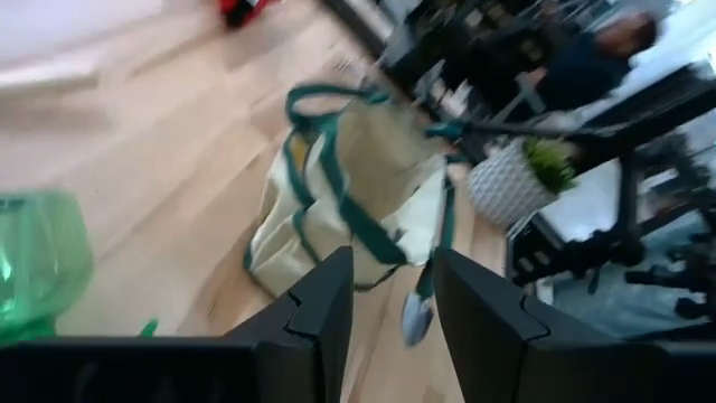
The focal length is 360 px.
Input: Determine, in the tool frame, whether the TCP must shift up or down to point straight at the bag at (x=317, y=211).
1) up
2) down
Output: 2
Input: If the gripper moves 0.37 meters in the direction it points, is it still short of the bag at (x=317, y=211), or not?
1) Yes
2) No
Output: 2
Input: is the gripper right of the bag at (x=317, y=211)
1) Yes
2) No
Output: 1
